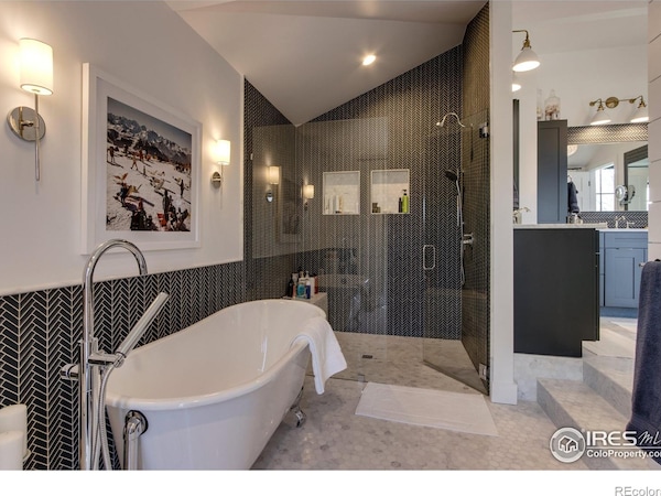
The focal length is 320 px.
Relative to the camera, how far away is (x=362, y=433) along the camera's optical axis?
1895 mm

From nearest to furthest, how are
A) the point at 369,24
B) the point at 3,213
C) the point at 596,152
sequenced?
the point at 3,213, the point at 369,24, the point at 596,152

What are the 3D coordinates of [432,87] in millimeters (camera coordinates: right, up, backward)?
(1130, 1777, -3487)

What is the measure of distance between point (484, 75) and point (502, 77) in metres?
0.29

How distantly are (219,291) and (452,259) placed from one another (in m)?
2.29

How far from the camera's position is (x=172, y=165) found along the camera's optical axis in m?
2.02

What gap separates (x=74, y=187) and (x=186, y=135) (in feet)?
2.86

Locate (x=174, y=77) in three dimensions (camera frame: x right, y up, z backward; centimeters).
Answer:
(-101, 110, -205)

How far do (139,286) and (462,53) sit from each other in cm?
367

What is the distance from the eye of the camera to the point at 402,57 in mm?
3284

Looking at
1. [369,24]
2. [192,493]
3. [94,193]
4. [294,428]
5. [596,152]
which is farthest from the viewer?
[596,152]

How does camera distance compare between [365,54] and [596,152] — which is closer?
[365,54]

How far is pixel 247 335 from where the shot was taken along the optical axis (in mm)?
2334

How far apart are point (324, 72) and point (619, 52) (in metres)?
3.15

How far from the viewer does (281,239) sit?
3.21m

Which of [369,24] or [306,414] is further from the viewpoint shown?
[369,24]

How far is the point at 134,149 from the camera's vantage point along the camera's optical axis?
176 centimetres

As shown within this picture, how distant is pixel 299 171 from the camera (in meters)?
3.14

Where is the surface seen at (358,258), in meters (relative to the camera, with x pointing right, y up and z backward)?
(0.27, -0.10, -2.99)

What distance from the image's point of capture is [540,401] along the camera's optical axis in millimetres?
2195

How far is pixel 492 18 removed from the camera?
7.38 feet

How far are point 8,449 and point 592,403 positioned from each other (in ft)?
9.04

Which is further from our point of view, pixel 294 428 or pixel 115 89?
pixel 294 428
